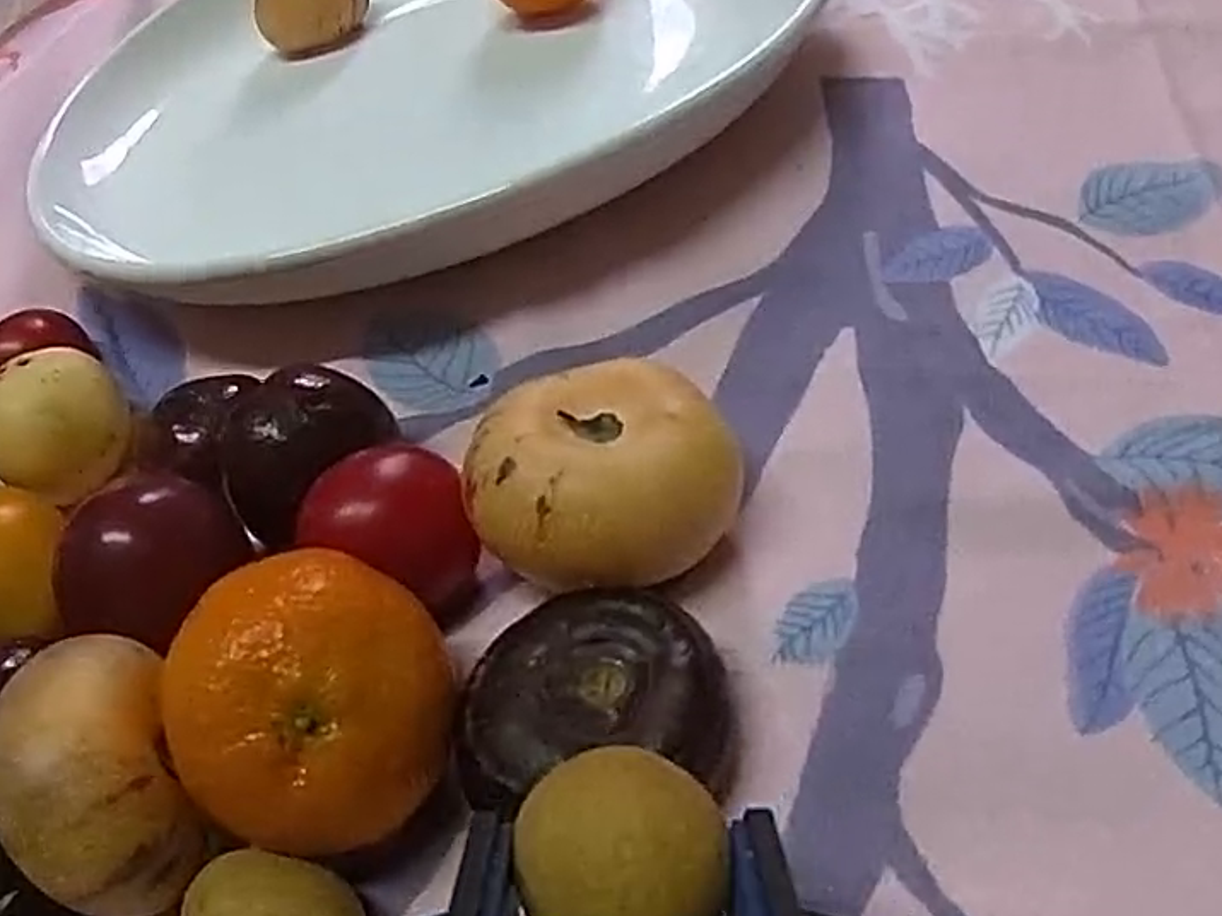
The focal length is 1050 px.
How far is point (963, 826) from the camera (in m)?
0.15
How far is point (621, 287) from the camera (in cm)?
23.3
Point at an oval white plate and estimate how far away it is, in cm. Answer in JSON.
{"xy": [211, 170], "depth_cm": 29.7}
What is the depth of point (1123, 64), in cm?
24.8
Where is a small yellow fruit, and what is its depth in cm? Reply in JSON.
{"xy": [48, 422], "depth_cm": 20.6}
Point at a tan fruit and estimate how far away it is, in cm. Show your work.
Location: (600, 477)
Endpoints: (463, 480), (742, 467)
Span in the image = √((742 - 463)² + (480 - 467)²) = 279 px
Actual span ≈ 4.5 cm
Depth = focal length × actual span / span in the image = 1050 × 4.5 / 279 = 16.9 cm
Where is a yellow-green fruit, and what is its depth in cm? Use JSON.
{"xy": [619, 848], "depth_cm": 10.9}
